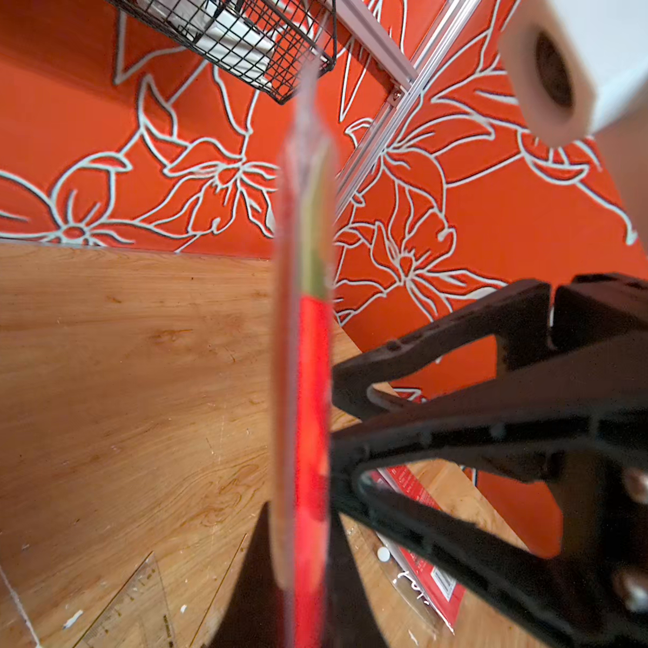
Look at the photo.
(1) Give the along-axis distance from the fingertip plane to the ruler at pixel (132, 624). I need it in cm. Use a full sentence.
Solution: For the fingertips to be even with the ruler at pixel (132, 624), the arm must advance 6.2 centimeters.
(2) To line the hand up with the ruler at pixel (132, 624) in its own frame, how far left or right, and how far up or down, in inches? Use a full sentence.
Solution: It's 4.2 inches left and 7.3 inches down in the gripper's frame.
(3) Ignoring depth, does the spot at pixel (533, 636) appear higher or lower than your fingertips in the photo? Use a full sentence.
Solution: The spot at pixel (533, 636) is lower in the photo.
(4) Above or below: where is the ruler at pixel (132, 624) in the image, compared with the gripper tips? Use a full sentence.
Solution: In the image, the ruler at pixel (132, 624) is below the gripper tips.
